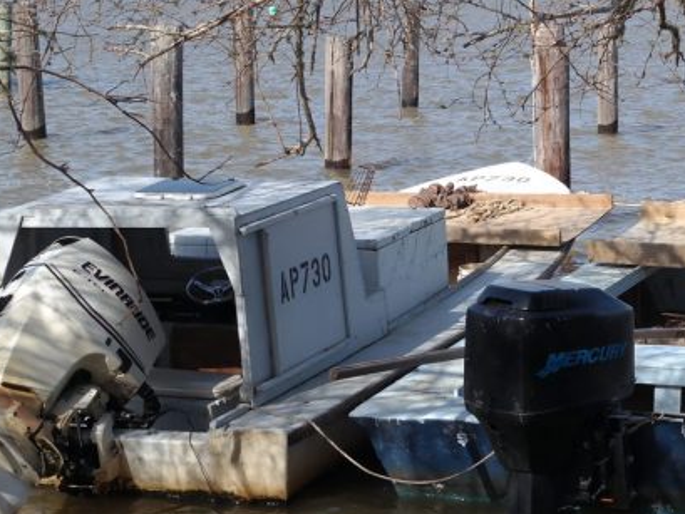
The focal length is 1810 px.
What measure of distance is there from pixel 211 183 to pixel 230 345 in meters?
1.05

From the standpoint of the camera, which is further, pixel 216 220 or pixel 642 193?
pixel 642 193

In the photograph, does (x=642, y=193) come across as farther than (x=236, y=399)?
Yes

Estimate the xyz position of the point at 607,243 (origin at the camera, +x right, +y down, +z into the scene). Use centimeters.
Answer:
(184, -9, 1249)

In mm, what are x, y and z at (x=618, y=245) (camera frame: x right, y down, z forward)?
(1919, -82, 12481)

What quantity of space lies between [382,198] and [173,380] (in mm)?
4774

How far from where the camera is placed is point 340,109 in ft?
73.7

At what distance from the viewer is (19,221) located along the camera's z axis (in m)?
9.84

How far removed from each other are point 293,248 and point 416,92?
73.6ft

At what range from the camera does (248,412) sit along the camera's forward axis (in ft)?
31.5

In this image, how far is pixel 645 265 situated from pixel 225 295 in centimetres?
337

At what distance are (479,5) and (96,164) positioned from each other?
1677 centimetres

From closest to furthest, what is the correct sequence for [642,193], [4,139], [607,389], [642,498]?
1. [607,389]
2. [642,498]
3. [642,193]
4. [4,139]

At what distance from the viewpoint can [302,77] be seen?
24.8 ft

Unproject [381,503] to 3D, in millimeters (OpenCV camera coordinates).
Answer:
(205, 1312, 9674)

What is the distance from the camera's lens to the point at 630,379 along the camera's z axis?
743 cm

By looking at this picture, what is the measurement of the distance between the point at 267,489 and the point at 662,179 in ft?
47.1

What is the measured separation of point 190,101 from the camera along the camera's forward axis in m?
34.7

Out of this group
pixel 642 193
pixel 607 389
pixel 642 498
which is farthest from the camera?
pixel 642 193

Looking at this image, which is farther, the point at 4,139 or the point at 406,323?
the point at 4,139

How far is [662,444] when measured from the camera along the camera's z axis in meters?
8.65

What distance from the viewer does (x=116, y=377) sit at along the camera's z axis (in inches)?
364

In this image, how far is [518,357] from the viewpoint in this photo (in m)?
7.04
